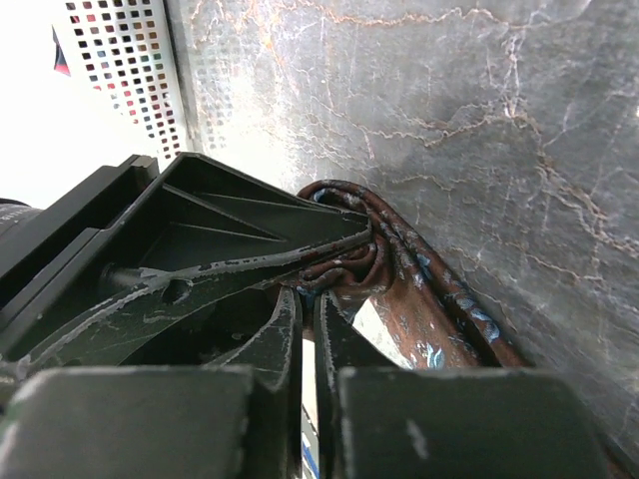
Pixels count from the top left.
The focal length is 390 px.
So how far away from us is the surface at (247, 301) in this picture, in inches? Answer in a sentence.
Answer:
The surface at (247, 301) lies at roughly 6.3 inches from the camera.
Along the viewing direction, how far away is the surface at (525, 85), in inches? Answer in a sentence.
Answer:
Along the camera's viewing axis, the surface at (525, 85) is 3.5 inches out.
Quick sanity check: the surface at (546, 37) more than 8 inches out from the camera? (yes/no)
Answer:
no
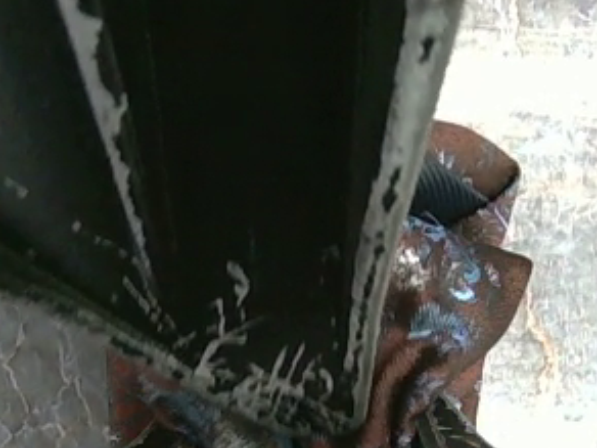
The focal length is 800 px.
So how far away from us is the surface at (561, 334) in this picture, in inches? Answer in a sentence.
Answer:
The surface at (561, 334) lies at roughly 6.5 inches from the camera.
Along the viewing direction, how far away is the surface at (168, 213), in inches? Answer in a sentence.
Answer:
Along the camera's viewing axis, the surface at (168, 213) is 3.1 inches out.
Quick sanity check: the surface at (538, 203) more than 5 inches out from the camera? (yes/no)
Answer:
yes
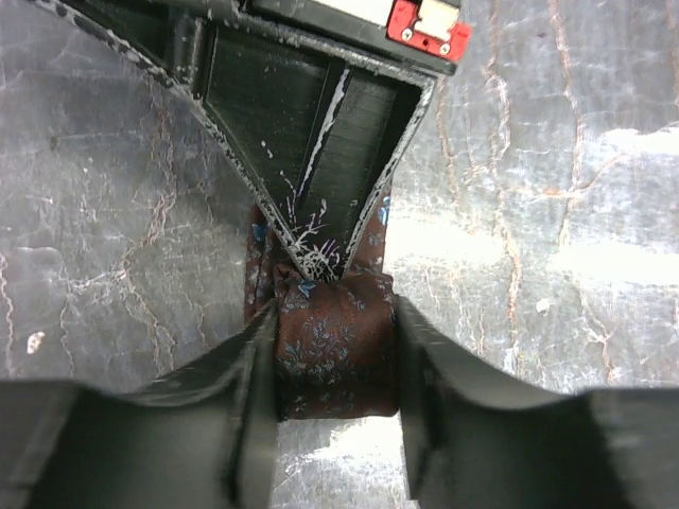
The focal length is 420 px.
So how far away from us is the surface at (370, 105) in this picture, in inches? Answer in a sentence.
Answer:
The surface at (370, 105) lies at roughly 4.7 inches from the camera.
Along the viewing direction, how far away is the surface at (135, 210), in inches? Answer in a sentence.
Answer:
Along the camera's viewing axis, the surface at (135, 210) is 6.1 inches out.
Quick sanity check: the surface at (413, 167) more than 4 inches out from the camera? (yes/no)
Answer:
yes
